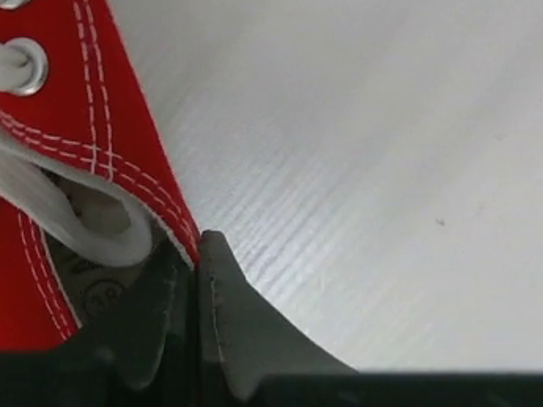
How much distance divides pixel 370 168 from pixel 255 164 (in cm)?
3.8

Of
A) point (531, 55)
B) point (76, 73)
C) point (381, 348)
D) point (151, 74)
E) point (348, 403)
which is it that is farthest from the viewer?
point (381, 348)

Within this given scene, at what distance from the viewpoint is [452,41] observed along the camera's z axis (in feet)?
0.64

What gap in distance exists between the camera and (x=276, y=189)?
0.20 m

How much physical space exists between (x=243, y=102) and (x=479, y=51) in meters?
0.08

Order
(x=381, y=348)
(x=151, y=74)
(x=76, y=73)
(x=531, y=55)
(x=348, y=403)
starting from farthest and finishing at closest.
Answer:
(x=381, y=348), (x=531, y=55), (x=151, y=74), (x=76, y=73), (x=348, y=403)

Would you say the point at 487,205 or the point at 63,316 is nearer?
the point at 63,316

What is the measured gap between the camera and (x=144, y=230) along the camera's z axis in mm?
136

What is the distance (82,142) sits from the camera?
0.417ft

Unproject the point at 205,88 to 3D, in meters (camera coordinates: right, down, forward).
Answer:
(-0.020, -0.034, 0.179)

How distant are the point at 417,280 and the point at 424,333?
0.072ft

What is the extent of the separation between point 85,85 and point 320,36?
0.268 ft

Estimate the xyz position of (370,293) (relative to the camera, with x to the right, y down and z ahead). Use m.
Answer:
(0.033, 0.030, 0.218)

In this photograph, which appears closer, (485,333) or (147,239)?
(147,239)

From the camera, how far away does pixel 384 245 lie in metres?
0.21

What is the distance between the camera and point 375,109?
0.20 meters

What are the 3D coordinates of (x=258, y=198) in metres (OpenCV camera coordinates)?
(-0.004, -0.002, 0.195)

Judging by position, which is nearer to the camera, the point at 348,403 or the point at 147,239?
the point at 348,403

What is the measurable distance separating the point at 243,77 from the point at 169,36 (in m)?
0.03

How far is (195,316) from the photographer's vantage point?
10.0cm

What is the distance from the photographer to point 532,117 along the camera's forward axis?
213mm

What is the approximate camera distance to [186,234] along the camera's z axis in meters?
0.14

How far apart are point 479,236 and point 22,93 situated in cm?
16.2
